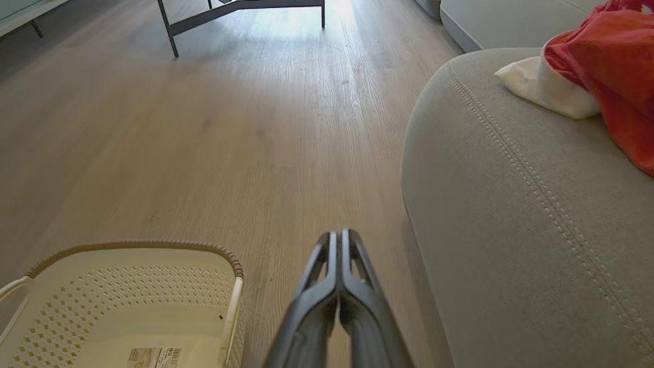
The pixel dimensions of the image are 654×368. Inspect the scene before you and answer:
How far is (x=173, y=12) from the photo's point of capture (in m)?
1.827

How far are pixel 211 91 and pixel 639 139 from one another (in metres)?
1.152

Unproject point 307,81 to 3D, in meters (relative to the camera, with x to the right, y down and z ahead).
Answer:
(-0.073, -0.373, 1.200)

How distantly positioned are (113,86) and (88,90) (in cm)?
8.9

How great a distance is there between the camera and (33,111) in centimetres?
108.3

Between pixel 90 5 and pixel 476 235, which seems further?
pixel 90 5

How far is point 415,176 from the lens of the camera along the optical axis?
515 mm

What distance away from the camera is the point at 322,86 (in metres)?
1.167

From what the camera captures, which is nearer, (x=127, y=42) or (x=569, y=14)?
(x=569, y=14)

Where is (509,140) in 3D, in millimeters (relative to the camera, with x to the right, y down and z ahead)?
(178, -42, 314)

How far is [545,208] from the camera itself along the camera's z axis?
0.835 ft

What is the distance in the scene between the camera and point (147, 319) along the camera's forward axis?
1.751ft

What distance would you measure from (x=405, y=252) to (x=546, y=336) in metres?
0.410

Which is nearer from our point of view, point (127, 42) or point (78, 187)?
point (78, 187)

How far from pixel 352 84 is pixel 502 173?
0.943 metres

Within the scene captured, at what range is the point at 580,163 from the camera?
26.2 centimetres

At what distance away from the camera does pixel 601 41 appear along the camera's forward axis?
0.246 meters
